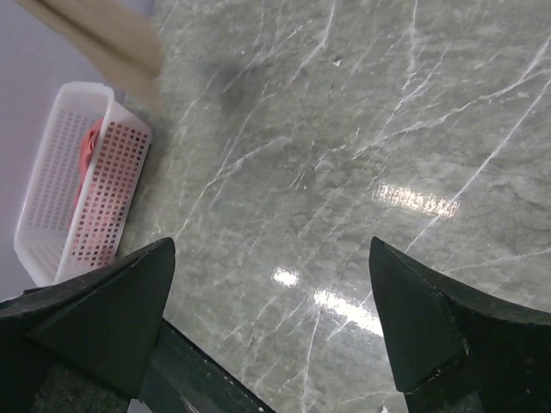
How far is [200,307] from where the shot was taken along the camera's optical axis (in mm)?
480

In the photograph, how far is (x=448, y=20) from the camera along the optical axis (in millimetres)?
343

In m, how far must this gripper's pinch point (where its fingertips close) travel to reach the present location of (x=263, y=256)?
0.285

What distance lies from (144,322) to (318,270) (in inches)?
11.06

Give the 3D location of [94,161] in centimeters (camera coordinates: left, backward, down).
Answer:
(29.0, -51.9, -6.7)

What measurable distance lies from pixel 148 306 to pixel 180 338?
1.355 ft

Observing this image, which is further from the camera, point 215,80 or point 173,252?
point 215,80

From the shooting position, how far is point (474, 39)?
0.325m

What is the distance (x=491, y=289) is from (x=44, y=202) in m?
0.786

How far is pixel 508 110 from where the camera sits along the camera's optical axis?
0.981ft

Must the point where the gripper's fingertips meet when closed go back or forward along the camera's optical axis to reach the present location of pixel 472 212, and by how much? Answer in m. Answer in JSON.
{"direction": "forward", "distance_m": 0.153}

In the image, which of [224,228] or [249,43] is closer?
[224,228]

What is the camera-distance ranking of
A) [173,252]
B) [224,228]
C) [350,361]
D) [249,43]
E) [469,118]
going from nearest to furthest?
[173,252] < [469,118] < [350,361] < [224,228] < [249,43]

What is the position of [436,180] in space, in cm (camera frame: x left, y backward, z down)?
(-14.9, -32.4, -2.3)

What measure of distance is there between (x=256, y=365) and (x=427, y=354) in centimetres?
36.2

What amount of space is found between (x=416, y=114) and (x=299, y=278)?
220 millimetres

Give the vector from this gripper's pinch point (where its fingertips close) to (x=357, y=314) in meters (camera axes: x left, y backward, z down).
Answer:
(-0.083, -0.197, 0.094)

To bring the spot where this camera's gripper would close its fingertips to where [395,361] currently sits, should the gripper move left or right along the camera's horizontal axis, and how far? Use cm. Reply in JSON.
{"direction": "right", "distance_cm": 4.4}

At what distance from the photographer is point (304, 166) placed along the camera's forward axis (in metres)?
0.417

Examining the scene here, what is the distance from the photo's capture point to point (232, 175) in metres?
0.486

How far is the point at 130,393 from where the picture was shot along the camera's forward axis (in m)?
0.107

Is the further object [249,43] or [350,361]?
[249,43]

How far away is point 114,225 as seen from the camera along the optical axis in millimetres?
601

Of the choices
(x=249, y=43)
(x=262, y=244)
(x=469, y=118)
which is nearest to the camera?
(x=469, y=118)

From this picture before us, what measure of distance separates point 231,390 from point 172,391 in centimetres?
11.0

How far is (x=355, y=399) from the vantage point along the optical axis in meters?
0.333

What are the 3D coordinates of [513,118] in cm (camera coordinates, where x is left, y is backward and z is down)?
(-20.4, -29.6, -7.6)
